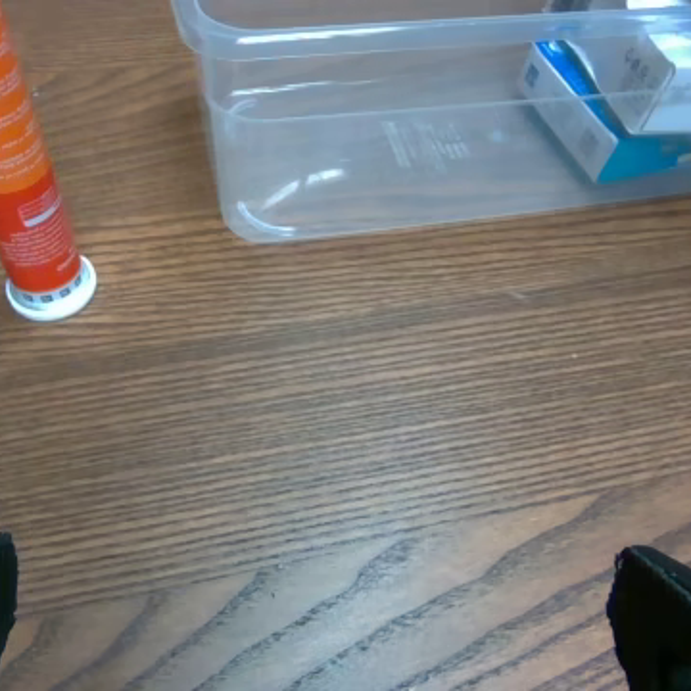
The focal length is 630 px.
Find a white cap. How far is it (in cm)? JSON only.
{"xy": [37, 306], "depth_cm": 23.7}
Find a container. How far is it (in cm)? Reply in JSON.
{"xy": [379, 131], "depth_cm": 22.9}
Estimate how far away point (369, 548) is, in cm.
19.8
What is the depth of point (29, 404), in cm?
22.1
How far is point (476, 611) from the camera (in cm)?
18.9
